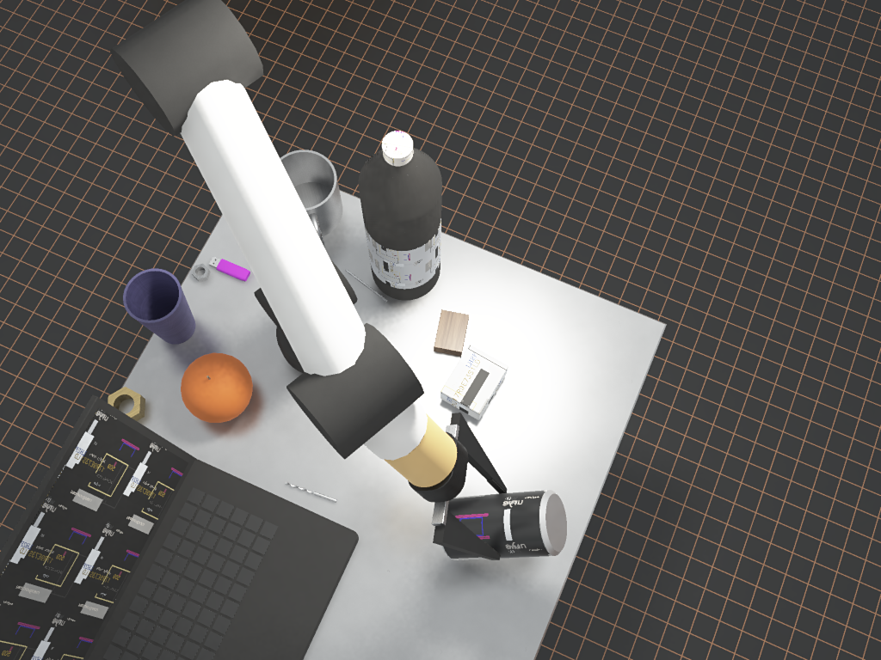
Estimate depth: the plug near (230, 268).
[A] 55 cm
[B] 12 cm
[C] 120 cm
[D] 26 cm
C
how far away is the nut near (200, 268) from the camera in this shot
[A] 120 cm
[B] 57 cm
A
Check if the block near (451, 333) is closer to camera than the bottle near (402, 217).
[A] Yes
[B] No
B
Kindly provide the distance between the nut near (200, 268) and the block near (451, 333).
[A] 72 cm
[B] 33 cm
B
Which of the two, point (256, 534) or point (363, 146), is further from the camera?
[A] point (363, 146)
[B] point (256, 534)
A
